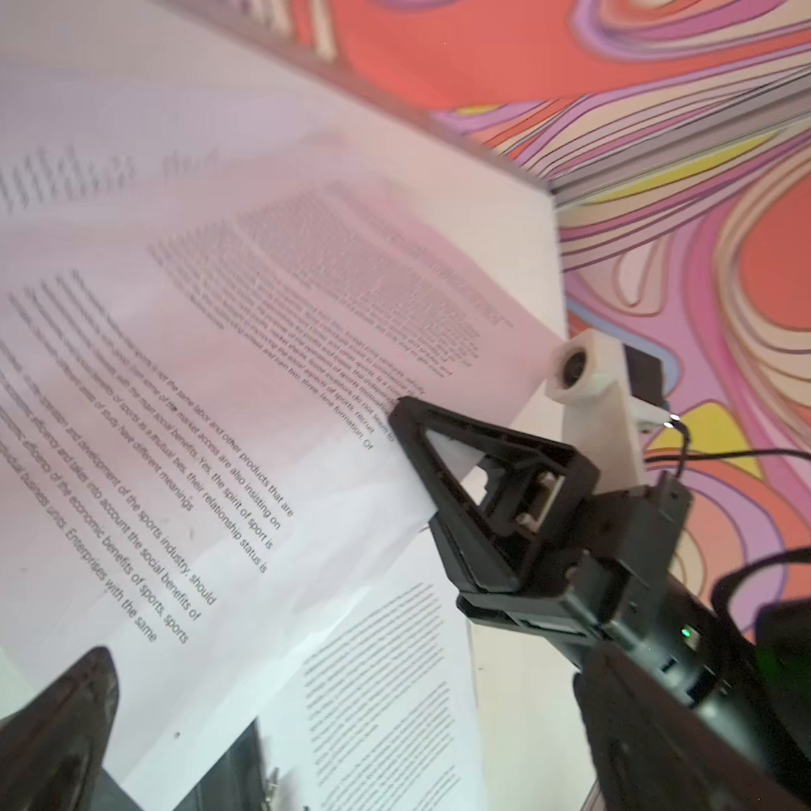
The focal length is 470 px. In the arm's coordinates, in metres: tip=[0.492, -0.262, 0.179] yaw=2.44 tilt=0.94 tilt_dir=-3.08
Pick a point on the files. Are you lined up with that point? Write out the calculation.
Files: at (178, 447)
Where the gripper would land if lowered vertically: (154, 599)
Error right in the picture: about 0.015 m
Error up in the picture: about 0.048 m
Picture right, in the arm's axes = (cos(yaw), sin(yaw)) = (cos(2.44), sin(2.44)) = (-0.764, 0.645)
Picture up, in the arm's axes = (-sin(yaw), cos(yaw)) = (-0.645, -0.764)
Move = error right * picture right + error up * picture up = 0.015 * (-0.764, 0.645) + 0.048 * (-0.645, -0.764) = (-0.042, -0.027) m
New position = tip + move = (0.492, -0.262) + (-0.042, -0.027) = (0.450, -0.289) m
Length of the move = sqrt((-0.042)^2 + (-0.027)^2) = 0.050 m
Lined up (within 0.02 m)? 0.050 >= 0.02, so no
